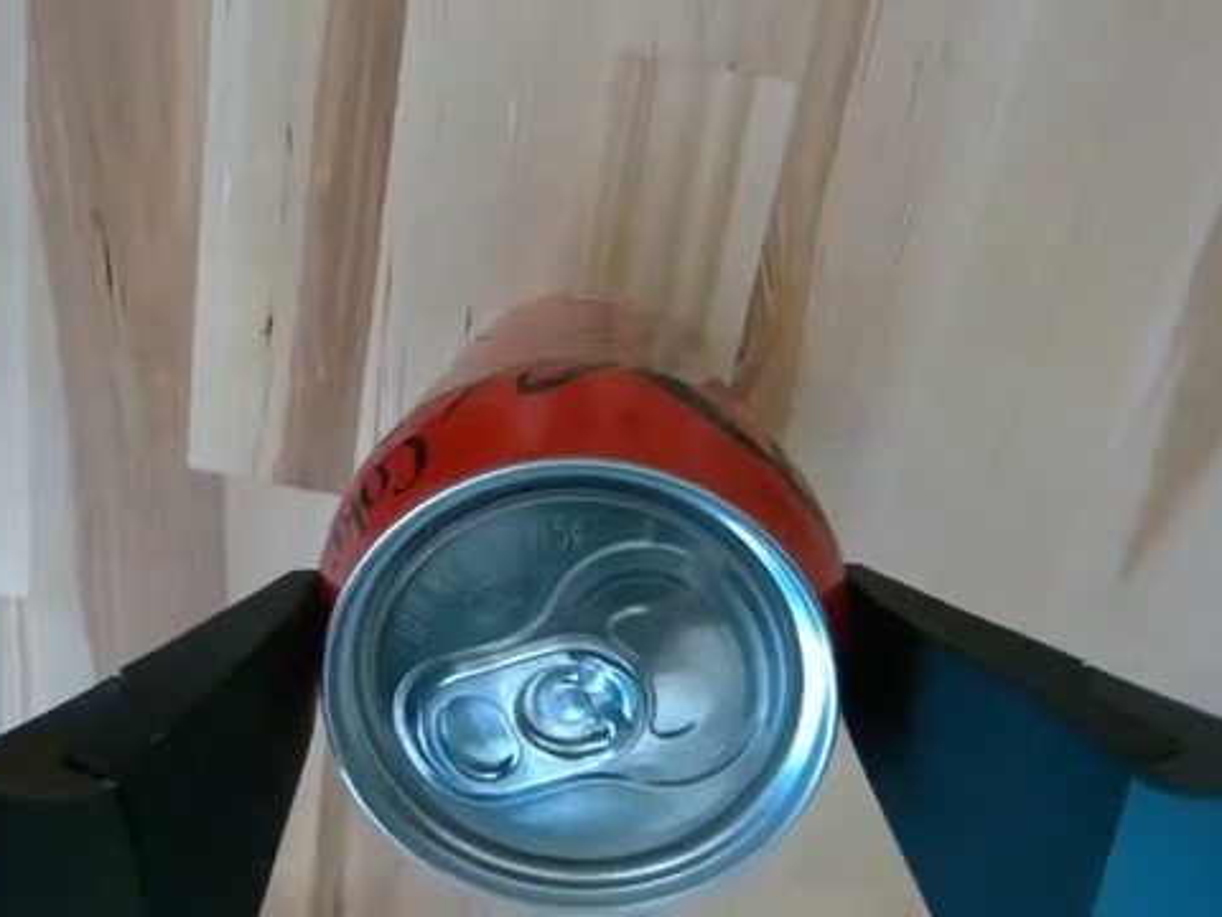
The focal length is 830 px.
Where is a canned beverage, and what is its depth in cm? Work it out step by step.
Pixel: (584, 559)
Edge pixels: (380, 445), (790, 823)
Apparent size = √((790 − 380)² + (823 − 445)²) = 558 px
Real size ≈ 6.1 cm
Depth = focal length × real size ÷ apparent size = 830 × 6.1 ÷ 558 = 9.1 cm
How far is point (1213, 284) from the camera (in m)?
0.18
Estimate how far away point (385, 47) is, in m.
0.18
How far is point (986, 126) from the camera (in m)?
0.17
